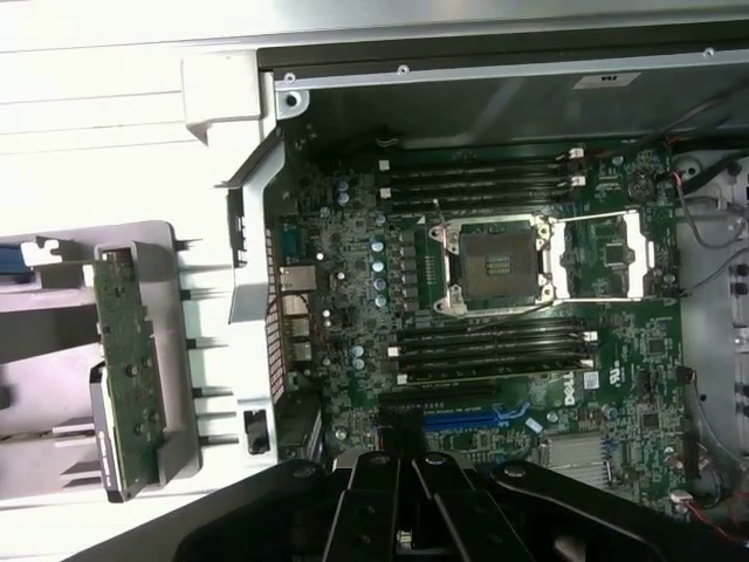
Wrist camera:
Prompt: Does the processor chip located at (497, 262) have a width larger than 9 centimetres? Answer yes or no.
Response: No.

